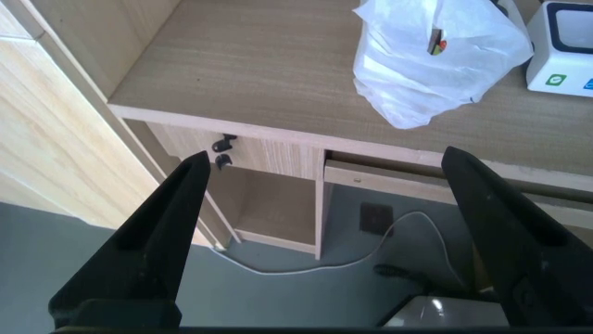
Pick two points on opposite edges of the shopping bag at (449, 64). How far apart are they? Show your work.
Physical size ≈ 17.3 cm
Opposite edges: (354, 64), (520, 64)
Size in pixels = 520 − 354 = 166 px
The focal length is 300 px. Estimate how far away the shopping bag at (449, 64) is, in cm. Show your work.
Distance = focal length × physical size ÷ size in pixels = 300 × 17.3 ÷ 166 = 31.3 cm
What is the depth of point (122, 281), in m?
0.07
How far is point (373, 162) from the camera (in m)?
0.44
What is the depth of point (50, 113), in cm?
42.4
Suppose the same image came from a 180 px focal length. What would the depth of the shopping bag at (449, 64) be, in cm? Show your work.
Distance = focal length × physical size ÷ size in pixels = 180 × 17.3 ÷ 166 = 18.8 cm
